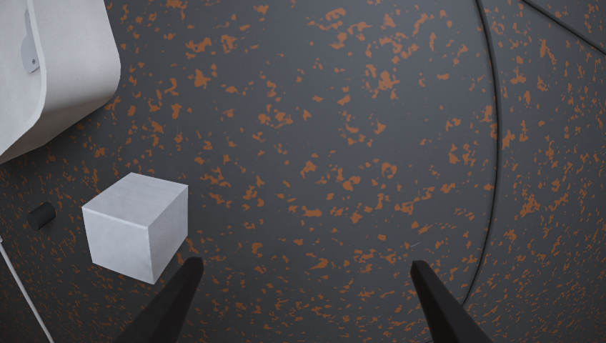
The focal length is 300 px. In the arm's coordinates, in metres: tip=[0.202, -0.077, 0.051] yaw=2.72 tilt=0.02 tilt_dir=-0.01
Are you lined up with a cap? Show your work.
Cap: at (41, 216)
Going straight down, the gripper lands at: (310, 180)
Gap right in the image: about -0.203 m
Gap up in the image: about -0.029 m
Image right, in the arm's axes = (cos(yaw), sin(yaw)) = (cos(2.72), sin(2.72)) = (-0.912, 0.409)
Image up, in the arm's axes = (-sin(yaw), cos(yaw)) = (-0.409, -0.912)
Move = gap right * image right + gap up * image up = -0.203 * (-0.912, 0.409) + (-0.029) * (-0.409, -0.912) = (0.197, -0.057) m
Target = tip + move = (0.202, -0.077) + (0.197, -0.057) = (0.399, -0.134) m
Length of the move = sqrt(0.197^2 + (-0.057)^2) = 0.205 m
Lined up (within 0.02 m)? 0.205 >= 0.02, so no
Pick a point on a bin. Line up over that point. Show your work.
Bin: at (64, 67)
Going straight down, the gripper lands at: (310, 180)
Gap right in the image: about -0.109 m
Gap up in the image: about 0.070 m
Image right, in the arm's axes = (cos(yaw), sin(yaw)) = (cos(2.72), sin(2.72)) = (-0.912, 0.409)
Image up, in the arm's axes = (-sin(yaw), cos(yaw)) = (-0.409, -0.912)
Move = gap right * image right + gap up * image up = -0.109 * (-0.912, 0.409) + 0.070 * (-0.409, -0.912) = (0.071, -0.108) m
Target = tip + move = (0.202, -0.077) + (0.071, -0.108) = (0.273, -0.185) m
Length of the move = sqrt(0.071^2 + (-0.108)^2) = 0.129 m
Already lined up (within 0.02 m)? 0.129 >= 0.02, so no
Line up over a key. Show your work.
Key: at (29, 48)
Going straight down, the gripper lands at: (310, 180)
Gap right in the image: about -0.192 m
Gap up in the image: about 0.095 m
Image right, in the arm's axes = (cos(yaw), sin(yaw)) = (cos(2.72), sin(2.72)) = (-0.912, 0.409)
Image up, in the arm's axes = (-sin(yaw), cos(yaw)) = (-0.409, -0.912)
Move = gap right * image right + gap up * image up = -0.192 * (-0.912, 0.409) + 0.095 * (-0.409, -0.912) = (0.136, -0.165) m
Target = tip + move = (0.202, -0.077) + (0.136, -0.165) = (0.338, -0.242) m
Length of the move = sqrt(0.136^2 + (-0.165)^2) = 0.214 m
Already lined up (within 0.02 m)? 0.214 >= 0.02, so no
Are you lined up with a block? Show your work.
Block: at (137, 225)
Going straight down, the gripper lands at: (310, 180)
Gap right in the image: about -0.076 m
Gap up in the image: about -0.004 m
Image right, in the arm's axes = (cos(yaw), sin(yaw)) = (cos(2.72), sin(2.72)) = (-0.912, 0.409)
Image up, in the arm's axes = (-sin(yaw), cos(yaw)) = (-0.409, -0.912)
Move = gap right * image right + gap up * image up = -0.076 * (-0.912, 0.409) + (-0.004) * (-0.409, -0.912) = (0.071, -0.027) m
Target = tip + move = (0.202, -0.077) + (0.071, -0.027) = (0.273, -0.104) m
Length of the move = sqrt(0.071^2 + (-0.027)^2) = 0.076 m
Lined up (within 0.02 m)? 0.076 >= 0.02, so no
